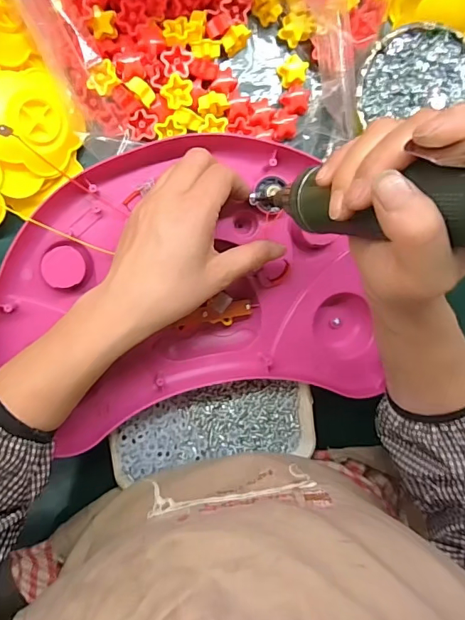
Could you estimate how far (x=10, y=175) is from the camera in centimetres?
32.6

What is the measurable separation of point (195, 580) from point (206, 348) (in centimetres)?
18.4

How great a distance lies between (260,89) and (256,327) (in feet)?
0.684

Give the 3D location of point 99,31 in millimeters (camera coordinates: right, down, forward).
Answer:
(-107, -222, 324)

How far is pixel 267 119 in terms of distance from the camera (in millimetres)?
375

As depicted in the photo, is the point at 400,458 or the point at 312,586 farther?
the point at 400,458

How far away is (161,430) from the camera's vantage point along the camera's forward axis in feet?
1.262

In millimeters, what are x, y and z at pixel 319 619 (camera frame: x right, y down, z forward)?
(35, 131, 206)

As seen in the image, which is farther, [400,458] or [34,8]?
[400,458]

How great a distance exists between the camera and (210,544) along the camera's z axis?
0.236 metres

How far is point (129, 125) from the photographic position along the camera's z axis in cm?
35.0

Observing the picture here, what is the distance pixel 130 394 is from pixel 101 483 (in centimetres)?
9.0

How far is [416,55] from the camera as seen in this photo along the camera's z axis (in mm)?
368

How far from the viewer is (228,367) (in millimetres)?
381

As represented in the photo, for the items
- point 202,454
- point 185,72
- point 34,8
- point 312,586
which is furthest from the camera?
point 202,454

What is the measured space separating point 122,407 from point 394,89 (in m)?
0.347

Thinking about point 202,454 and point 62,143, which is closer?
point 62,143

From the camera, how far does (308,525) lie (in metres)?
0.245

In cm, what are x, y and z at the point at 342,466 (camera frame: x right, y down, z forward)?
(9.3, 13.6, 42.3)

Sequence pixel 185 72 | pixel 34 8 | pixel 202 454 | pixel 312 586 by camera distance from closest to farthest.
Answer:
pixel 312 586
pixel 34 8
pixel 185 72
pixel 202 454

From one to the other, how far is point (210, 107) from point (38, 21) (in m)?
0.146

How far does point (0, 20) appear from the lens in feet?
0.973

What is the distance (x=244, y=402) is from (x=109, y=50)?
1.040 ft
